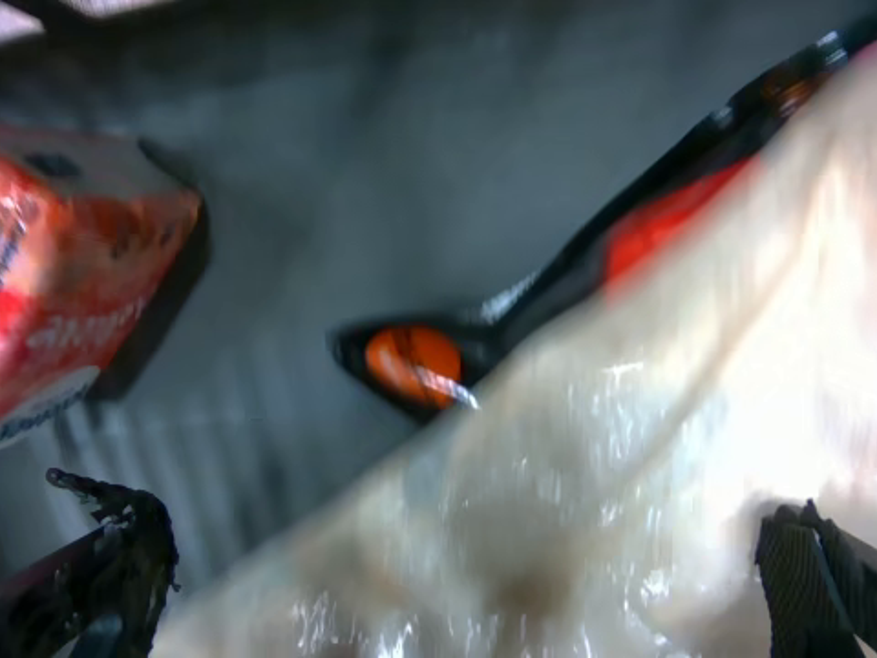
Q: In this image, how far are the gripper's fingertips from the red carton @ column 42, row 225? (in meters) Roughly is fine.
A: ~0.09 metres
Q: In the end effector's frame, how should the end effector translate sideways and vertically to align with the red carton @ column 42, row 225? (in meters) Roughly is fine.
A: left by 0.07 metres; up by 0.04 metres
